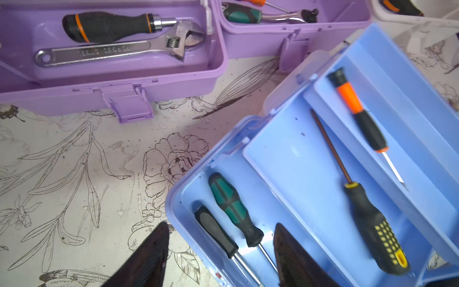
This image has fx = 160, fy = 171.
1. How far in front of the tool tip does the black-handled screwdriver near x=216, y=228 sit along the approach axis, ignoring sideways offset? Tell me briefly.
Estimated 7.9 cm.
2. How far in front of the tool tip does the adjustable wrench sit along the approach axis, ignoring sideways offset? Tell me briefly.
Estimated 22.0 cm.
3. How far in front of the tool tip does the black-and-yellow screwdriver near x=372, y=223 sit along the approach axis, ignoring sideways offset? Tell me briefly.
Estimated 5.4 cm.
4. How far in front of the tool tip does the green-handled screwdriver near x=231, y=206 sit along the approach axis, ignoring sideways offset? Tell me briefly.
Estimated 8.8 cm.
5. How far in front of the tool tip does the black driver handle sit along the approach axis, ignoring sideways offset? Tell me briefly.
Estimated 21.5 cm.
